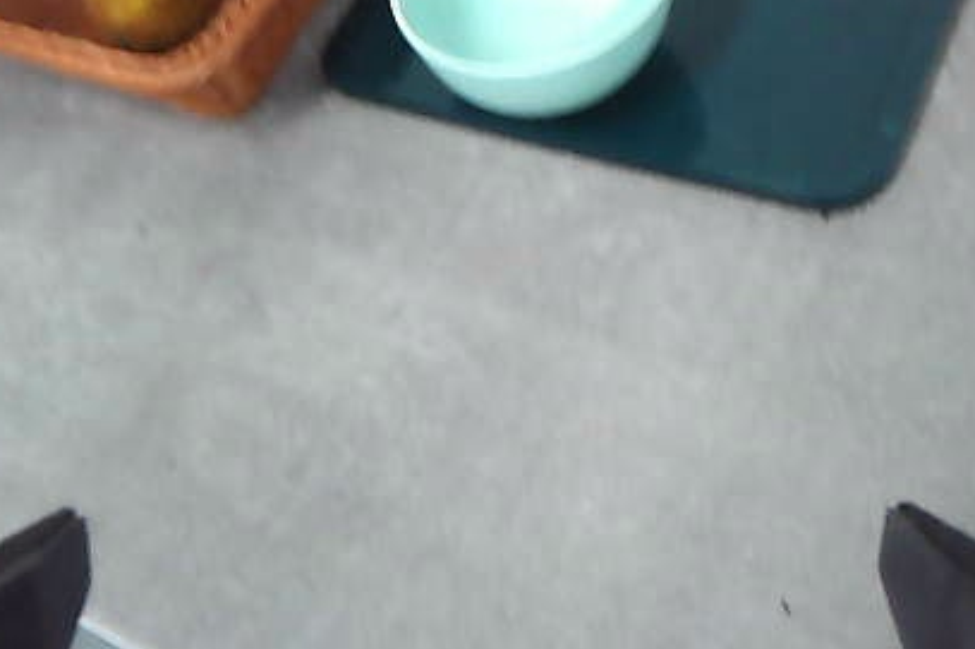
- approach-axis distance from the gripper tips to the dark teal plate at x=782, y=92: 34.1 cm
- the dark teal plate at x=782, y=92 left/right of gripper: right
